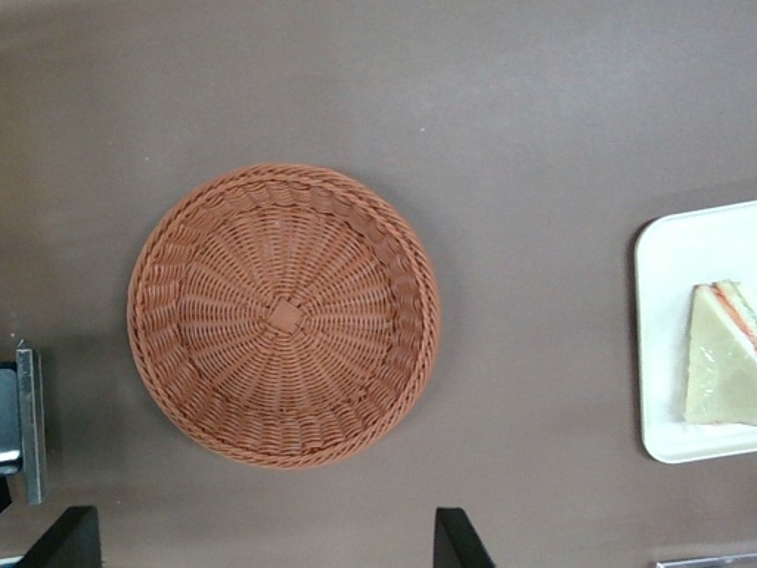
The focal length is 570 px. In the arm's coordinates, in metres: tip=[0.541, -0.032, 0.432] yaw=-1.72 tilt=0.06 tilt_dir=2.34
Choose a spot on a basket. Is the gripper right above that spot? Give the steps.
Basket: at (285, 310)
Where the gripper would land: (314, 297)
Offset right in the image ≈ -0.029 m
Offset up in the image ≈ -0.014 m
Image right, in the arm's axes = (cos(yaw), sin(yaw)) = (cos(-1.72), sin(-1.72)) = (-0.149, -0.989)
Image up, in the arm's axes = (-sin(yaw), cos(yaw)) = (0.989, -0.149)
Move = offset right × image right + offset up × image up = -0.029 × (-0.149, -0.989) + (-0.014) × (0.989, -0.149) = (-0.010, 0.031) m
Goal = tip + move = (0.541, -0.032) + (-0.010, 0.031) = (0.531, -0.001) m
Length of the move = √((-0.010)² + 0.031²) = 0.033 m
Lined up (within 0.02 m)? 0.033 ≥ 0.02, so no
